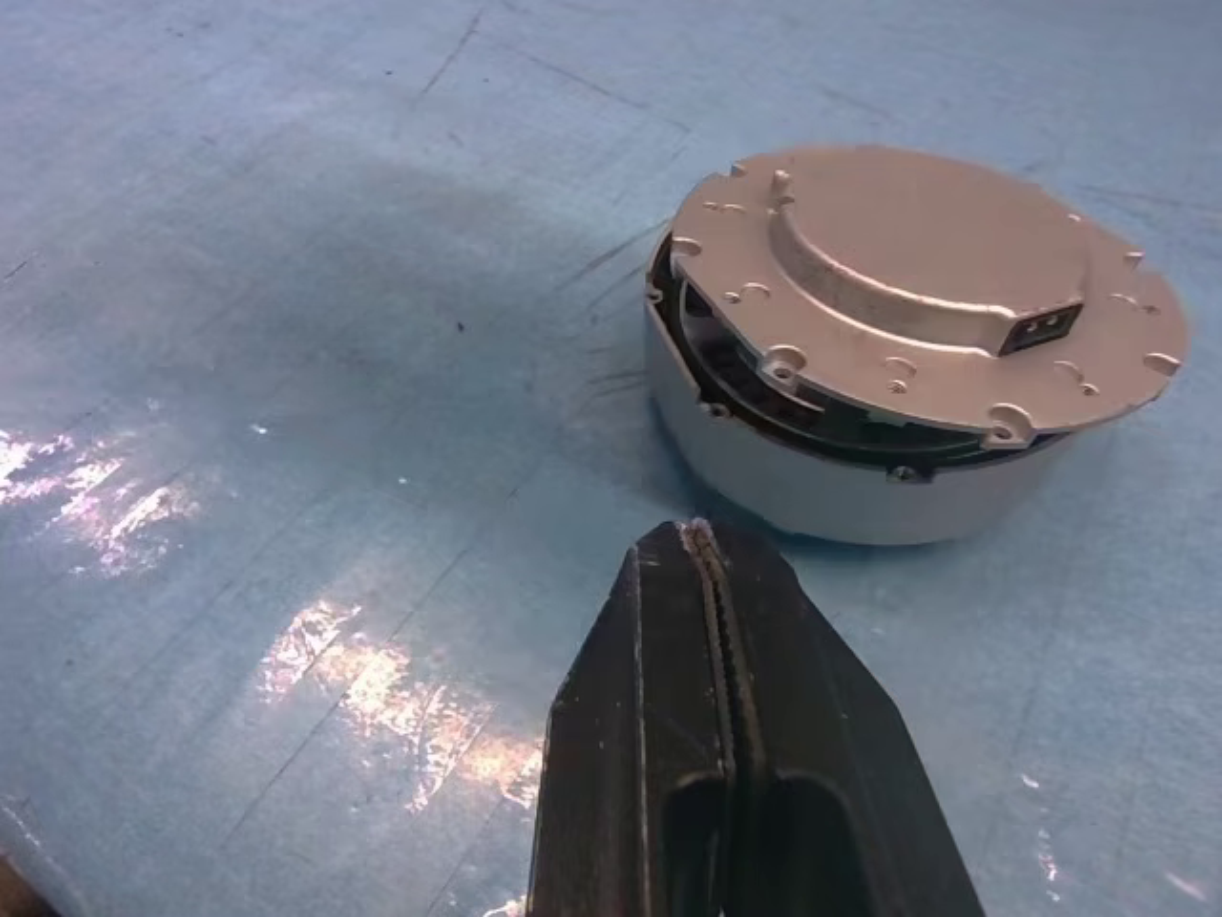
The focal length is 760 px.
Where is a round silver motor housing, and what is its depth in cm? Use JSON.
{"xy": [842, 490], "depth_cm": 13.4}
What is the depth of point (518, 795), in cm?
13.0
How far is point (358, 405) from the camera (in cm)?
18.2
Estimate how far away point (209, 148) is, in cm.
24.7
